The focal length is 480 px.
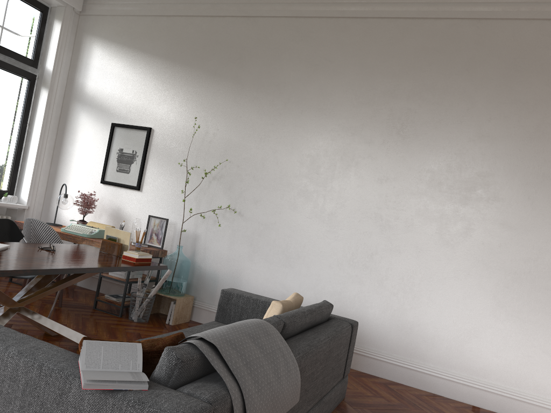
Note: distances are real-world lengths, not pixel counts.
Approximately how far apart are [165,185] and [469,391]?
403 cm

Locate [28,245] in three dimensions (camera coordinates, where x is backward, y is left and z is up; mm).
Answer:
(-3974, 2055, -238)

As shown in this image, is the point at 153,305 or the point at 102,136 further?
the point at 102,136

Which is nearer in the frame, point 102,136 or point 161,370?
point 161,370

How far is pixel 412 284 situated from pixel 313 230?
1.16 meters

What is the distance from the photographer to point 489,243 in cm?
449

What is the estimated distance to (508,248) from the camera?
14.5 feet

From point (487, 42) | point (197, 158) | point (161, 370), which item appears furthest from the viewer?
point (197, 158)

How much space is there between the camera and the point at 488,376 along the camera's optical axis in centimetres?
440

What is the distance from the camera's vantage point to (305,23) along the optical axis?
5376 mm

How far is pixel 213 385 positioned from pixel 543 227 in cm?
366

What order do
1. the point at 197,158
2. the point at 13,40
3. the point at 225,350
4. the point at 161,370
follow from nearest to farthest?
the point at 161,370 → the point at 225,350 → the point at 197,158 → the point at 13,40

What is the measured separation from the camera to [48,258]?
351 centimetres

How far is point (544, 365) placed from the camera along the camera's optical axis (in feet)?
13.9

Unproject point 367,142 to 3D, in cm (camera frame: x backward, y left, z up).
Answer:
(-500, -97, 78)

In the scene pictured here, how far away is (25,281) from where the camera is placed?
5.29 m

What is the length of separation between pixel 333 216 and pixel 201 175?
172 cm

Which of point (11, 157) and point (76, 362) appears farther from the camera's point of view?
point (11, 157)

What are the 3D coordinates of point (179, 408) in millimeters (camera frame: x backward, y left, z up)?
(-1638, 330, -658)

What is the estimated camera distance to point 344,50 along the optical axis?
5178mm

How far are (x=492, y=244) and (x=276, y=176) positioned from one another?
233 centimetres

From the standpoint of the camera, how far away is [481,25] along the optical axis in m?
4.66

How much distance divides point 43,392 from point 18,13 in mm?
5987
